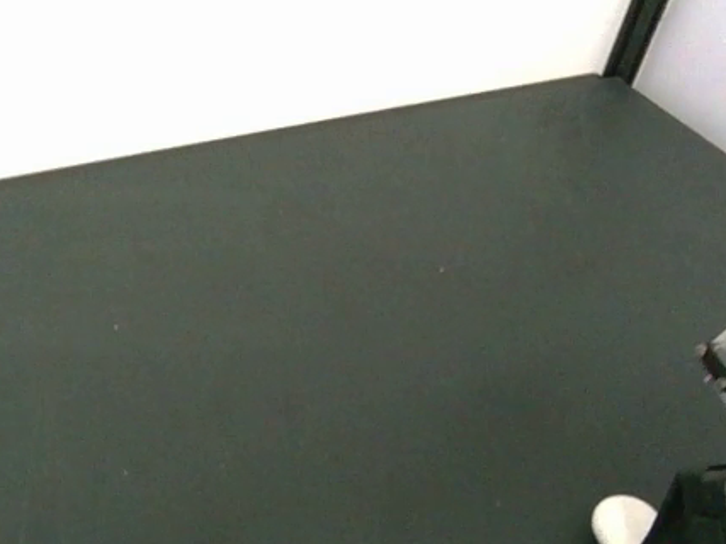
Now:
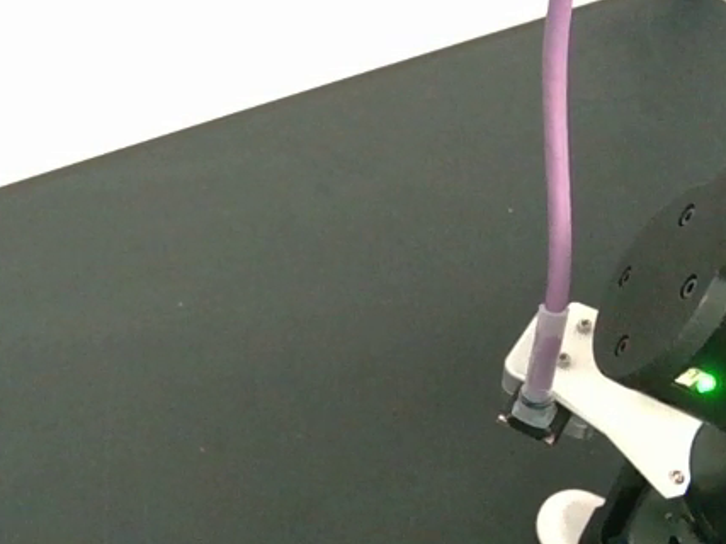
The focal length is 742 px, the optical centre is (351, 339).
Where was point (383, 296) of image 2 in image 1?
[317, 338]
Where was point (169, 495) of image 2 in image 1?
[90, 512]
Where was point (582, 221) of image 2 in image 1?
[507, 287]
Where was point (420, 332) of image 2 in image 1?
[349, 376]
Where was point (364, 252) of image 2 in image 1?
[303, 294]
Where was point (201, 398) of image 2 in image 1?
[131, 420]
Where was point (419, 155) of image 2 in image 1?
[362, 208]
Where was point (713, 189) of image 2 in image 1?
moved
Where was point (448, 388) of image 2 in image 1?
[370, 431]
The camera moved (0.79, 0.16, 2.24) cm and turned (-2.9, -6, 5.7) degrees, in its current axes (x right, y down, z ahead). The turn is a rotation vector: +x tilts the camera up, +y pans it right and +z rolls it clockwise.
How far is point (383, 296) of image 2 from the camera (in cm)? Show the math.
In image 1: (317, 338)
Lens distortion: small
Corrected for the turn = (317, 338) rotated by (2.9, 6, -5.7) degrees = (393, 300)
Parallax in x = 393 - 383 = 10 px
Pixels from centre = 393 - 351 = 42 px
Depth = (focal length * move right - pixels from centre * move ahead) / parallax = (742 * 0.79 - 42 * 2.24) / 10 = (586.18 - 94.08) / 10 = 492.1 / 10 = 49.2 cm
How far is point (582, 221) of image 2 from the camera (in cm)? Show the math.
In image 1: (507, 287)
Lens distortion: small
Corrected for the turn = (507, 287) rotated by (2.9, 6, -5.7) degrees = (583, 227)
Parallax in y = 227 - 221 = 6 px, too small to triangulate
Depth by eye: about 53.4 cm
